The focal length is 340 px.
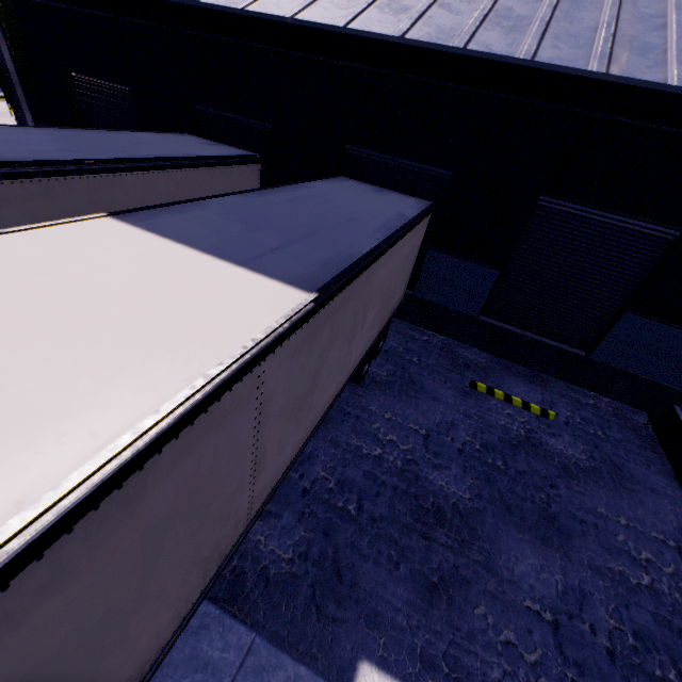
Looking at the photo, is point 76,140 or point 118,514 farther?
point 76,140

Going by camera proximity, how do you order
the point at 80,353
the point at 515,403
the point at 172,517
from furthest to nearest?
the point at 515,403, the point at 172,517, the point at 80,353

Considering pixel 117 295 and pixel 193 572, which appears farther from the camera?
pixel 193 572

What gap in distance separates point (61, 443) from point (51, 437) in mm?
64

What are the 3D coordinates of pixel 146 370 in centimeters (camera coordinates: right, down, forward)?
(-116, 17, 203)

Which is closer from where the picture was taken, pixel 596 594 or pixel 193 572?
pixel 193 572

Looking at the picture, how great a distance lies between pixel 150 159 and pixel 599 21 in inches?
277

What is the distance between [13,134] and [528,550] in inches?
459

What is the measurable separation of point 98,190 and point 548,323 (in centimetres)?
1068

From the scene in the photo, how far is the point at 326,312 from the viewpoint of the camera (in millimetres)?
3709

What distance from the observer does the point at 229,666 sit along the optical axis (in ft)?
12.3

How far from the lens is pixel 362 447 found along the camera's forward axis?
705 centimetres

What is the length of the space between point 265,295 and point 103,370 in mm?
1410

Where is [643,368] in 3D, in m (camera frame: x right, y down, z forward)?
(7.77, 0.70, 8.77)

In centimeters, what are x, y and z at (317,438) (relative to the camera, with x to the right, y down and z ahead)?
(-49, 200, 701)

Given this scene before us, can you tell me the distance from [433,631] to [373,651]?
2.97ft

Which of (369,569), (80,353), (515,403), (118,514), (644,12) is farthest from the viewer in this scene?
(515,403)

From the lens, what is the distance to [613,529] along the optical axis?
658cm

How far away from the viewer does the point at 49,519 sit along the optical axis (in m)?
1.37

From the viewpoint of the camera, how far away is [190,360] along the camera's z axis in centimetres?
217

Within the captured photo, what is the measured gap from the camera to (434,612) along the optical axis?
16.2 ft

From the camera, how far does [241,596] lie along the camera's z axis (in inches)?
183

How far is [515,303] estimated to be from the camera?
941 cm
